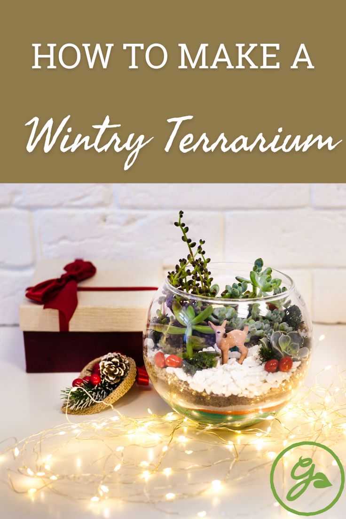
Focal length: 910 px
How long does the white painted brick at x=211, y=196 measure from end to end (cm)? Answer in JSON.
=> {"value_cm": 25.0}
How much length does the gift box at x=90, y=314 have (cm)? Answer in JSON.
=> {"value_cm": 17.9}
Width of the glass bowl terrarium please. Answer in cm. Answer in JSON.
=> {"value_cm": 17.1}
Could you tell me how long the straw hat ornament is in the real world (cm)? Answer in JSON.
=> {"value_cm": 9.7}
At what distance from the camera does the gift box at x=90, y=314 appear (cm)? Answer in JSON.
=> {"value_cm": 104.7}
